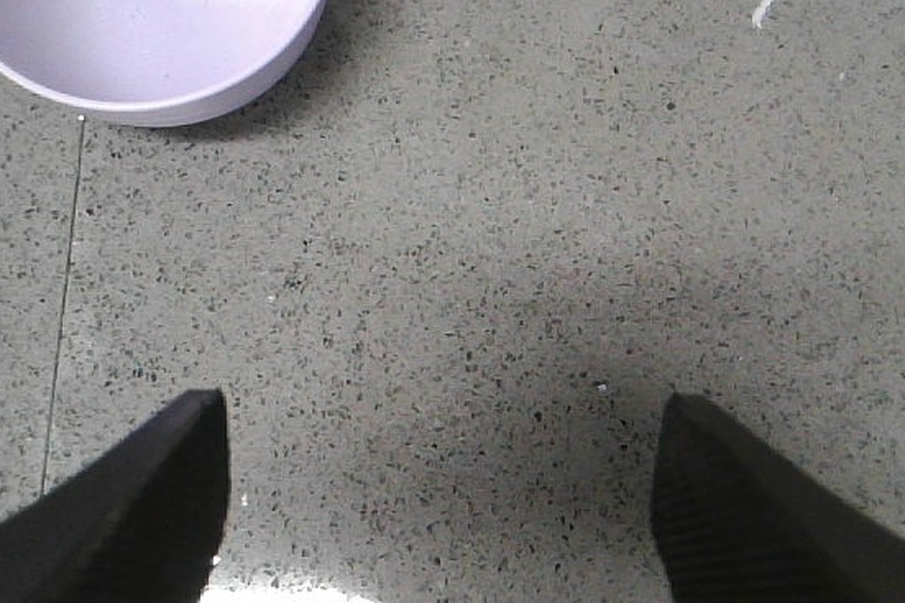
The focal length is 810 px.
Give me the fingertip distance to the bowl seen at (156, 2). 27.3 cm
